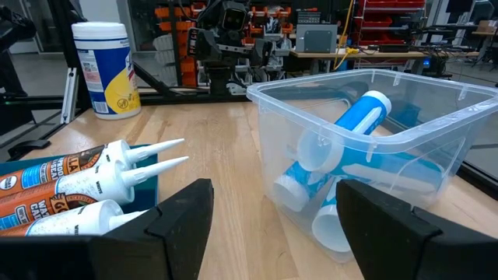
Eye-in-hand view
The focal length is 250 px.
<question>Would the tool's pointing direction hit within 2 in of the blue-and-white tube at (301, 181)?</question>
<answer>no</answer>
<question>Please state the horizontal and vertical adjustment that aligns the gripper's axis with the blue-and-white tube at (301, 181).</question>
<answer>44 mm to the right and 80 mm down</answer>
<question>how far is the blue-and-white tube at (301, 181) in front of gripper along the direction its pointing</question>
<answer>144 mm</answer>
